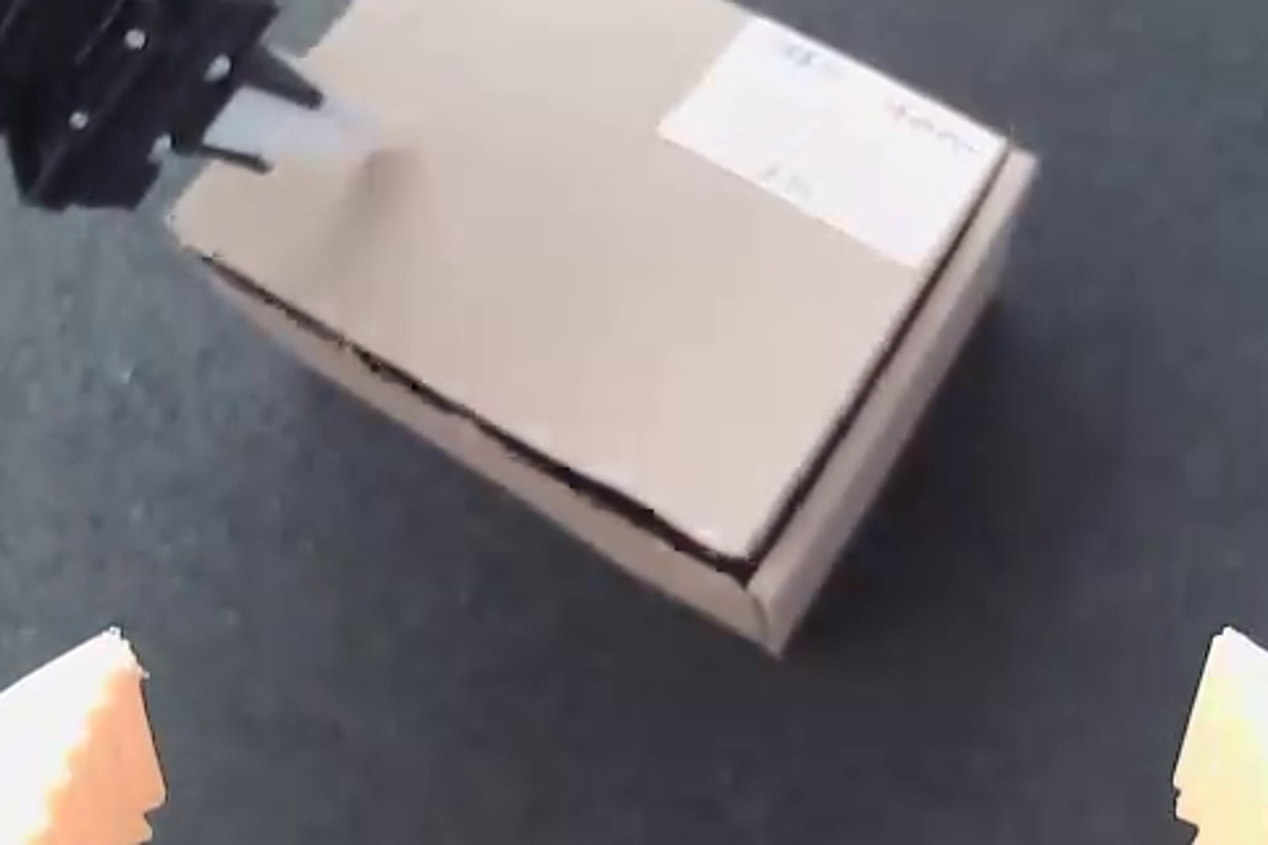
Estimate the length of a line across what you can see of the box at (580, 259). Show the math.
Real size ≈ 13.9 cm
Edges: (462, 460), (731, 5)
Size in the image = √((731 − 462)² + (460 − 5)²) = 529 px
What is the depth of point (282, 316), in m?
0.360
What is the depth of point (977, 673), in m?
0.386
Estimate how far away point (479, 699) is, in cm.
40.0
